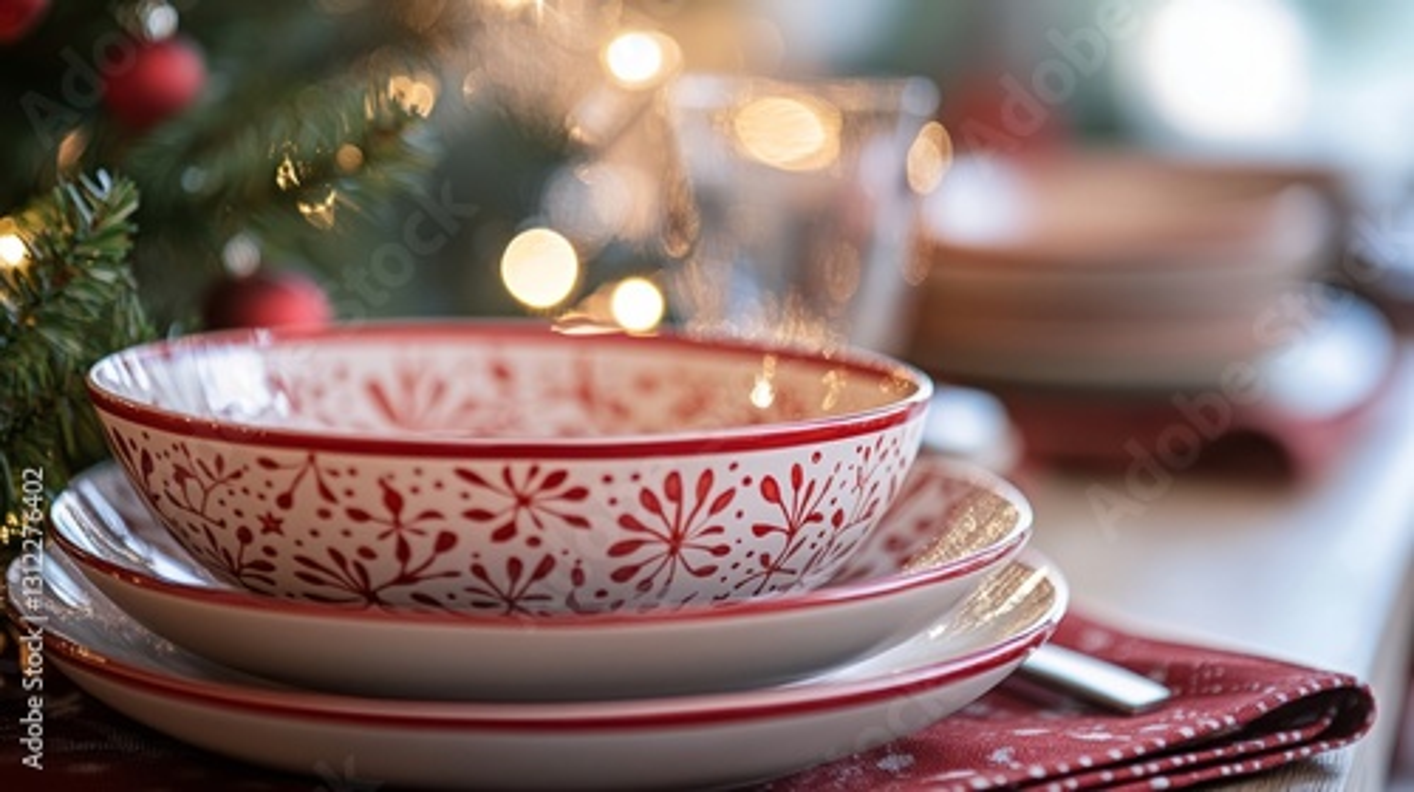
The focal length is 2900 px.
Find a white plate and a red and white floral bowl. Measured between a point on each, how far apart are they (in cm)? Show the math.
White plate: pixel (555, 646), depth ≈ 59.3 cm
Red and white floral bowl: pixel (513, 459), depth ≈ 60.7 cm
Offset in the image plane ≈ 3.9 cm
Depth offset = 60.7 - 59.3 = 1.4 cm
Distance = sqrt(offset in the image plane^2 + depth offset^2) = sqrt(3.9^2 + 1.4^2) = 4.1 cm
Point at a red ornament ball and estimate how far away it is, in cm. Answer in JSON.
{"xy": [267, 301], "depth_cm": 83.5}
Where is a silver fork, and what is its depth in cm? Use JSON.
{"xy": [1093, 680], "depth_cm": 71.5}
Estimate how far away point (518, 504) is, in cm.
61.0
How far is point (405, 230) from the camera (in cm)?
111.8
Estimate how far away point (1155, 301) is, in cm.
115.5
